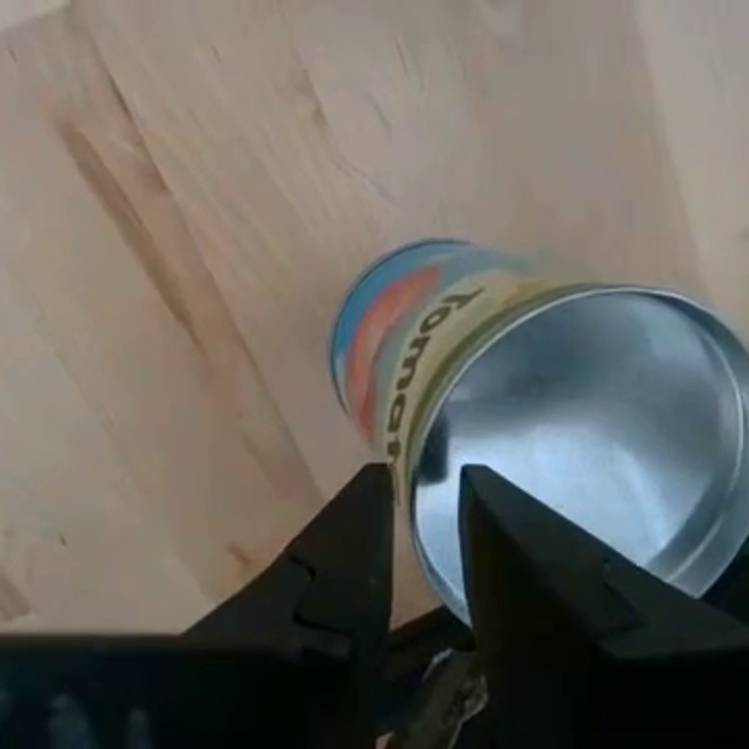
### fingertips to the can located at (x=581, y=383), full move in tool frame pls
0.027 meters right, 0.013 meters up, 0.013 meters forward.

